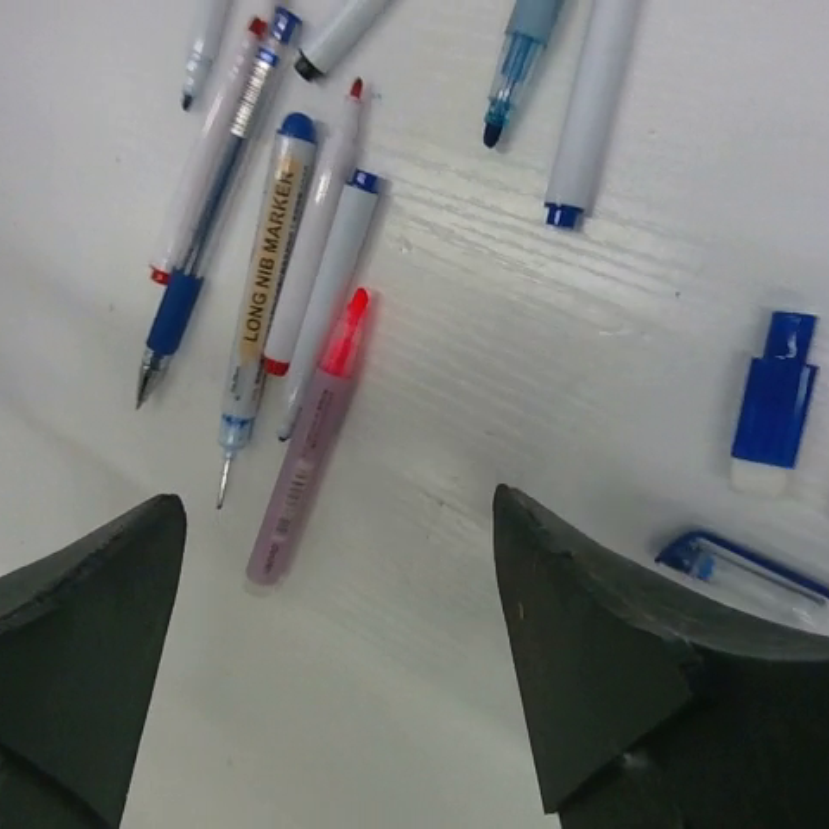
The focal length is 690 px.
(1) Tell me how long the blue cap at [781, 375] is, end to end.
A) 6.7 centimeters B) 29.1 centimeters C) 3.2 centimeters D) 14.0 centimeters
Solution: C)
(2) Estimate the camera's range to the blue cap at [781, 375].
A) 8.6 centimeters B) 14.3 centimeters
Solution: B)
(3) Checking: how far is the translucent pink pen at [332, 384] from my camera right now?
A) 14.4 centimeters B) 20.4 centimeters C) 10.3 centimeters D) 28.7 centimeters
Solution: B)
(4) How far apart, point to point, are the white pen at [335, 159] and the translucent pink pen at [332, 384]?
A) 6.4 centimeters B) 0.7 centimeters C) 3.1 centimeters D) 1.5 centimeters
Solution: A)
